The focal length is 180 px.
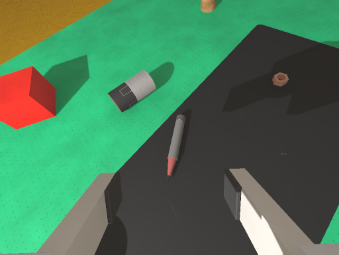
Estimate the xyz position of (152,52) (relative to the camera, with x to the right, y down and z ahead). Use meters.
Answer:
(-0.030, -0.132, 0.323)

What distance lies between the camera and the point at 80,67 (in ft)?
1.085

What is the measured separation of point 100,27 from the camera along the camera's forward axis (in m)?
0.387

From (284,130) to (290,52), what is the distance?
0.452 ft

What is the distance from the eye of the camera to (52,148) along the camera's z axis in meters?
0.255

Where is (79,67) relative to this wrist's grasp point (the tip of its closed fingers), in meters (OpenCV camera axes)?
(-0.167, -0.144, 0.214)

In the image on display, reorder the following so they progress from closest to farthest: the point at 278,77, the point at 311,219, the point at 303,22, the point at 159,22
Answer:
1. the point at 311,219
2. the point at 278,77
3. the point at 303,22
4. the point at 159,22

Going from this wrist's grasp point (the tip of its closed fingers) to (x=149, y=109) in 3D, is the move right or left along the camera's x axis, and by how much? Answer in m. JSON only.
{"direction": "left", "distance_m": 0.031}

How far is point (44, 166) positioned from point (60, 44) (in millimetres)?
266

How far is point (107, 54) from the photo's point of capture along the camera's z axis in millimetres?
339

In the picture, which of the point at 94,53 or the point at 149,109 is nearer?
the point at 149,109

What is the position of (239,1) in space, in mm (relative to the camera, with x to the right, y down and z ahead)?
(138, -248, 360)

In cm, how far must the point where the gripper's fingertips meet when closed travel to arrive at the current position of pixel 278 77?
22.9

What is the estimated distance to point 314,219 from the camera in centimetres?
17.3

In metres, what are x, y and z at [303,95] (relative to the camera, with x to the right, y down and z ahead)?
(0.175, -0.042, 0.238)

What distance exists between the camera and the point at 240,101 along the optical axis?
0.812ft

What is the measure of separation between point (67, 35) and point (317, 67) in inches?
18.09

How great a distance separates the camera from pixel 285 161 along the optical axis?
0.202 m

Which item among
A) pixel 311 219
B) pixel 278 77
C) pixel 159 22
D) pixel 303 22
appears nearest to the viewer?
pixel 311 219

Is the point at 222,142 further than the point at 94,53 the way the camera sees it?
No

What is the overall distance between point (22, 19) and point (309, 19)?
2.548 m

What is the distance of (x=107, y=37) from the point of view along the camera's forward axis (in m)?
0.364

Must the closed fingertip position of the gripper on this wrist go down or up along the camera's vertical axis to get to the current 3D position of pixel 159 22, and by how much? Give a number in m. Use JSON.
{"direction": "up", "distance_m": 0.245}

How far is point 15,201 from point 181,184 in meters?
0.208

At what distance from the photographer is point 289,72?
25.9 centimetres

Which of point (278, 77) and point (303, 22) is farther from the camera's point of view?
point (303, 22)

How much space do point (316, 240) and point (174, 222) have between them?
0.130 m
